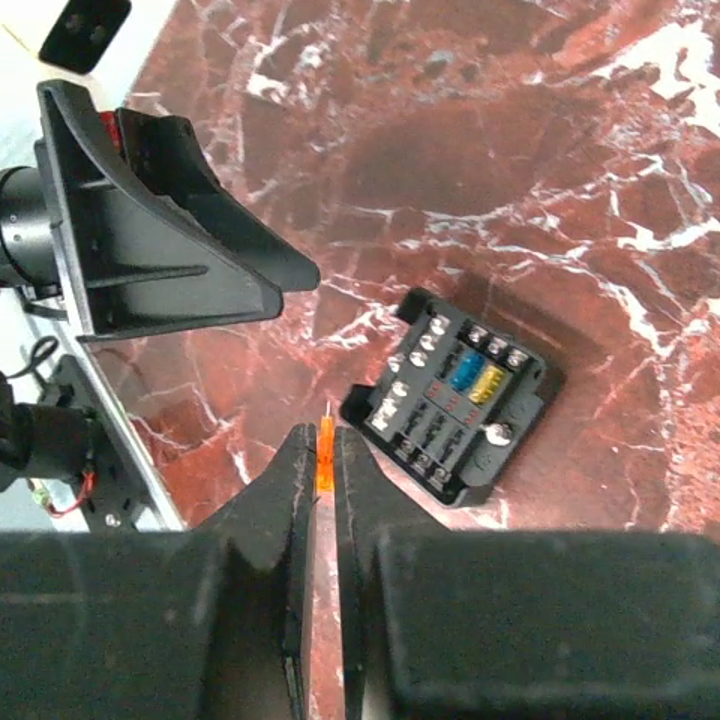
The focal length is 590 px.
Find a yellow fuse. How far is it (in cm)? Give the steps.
Position in the image: (486, 386)
Edges: (476, 402), (498, 368)
Size in the image = √((498 - 476)² + (402 - 368)²) = 40 px
True size ≈ 1.9 cm
Distance = focal length × true size / size in the image = 590 × 1.9 / 40 = 28.0 cm
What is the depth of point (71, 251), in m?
0.239
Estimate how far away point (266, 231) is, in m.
0.314
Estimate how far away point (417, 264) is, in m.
0.352
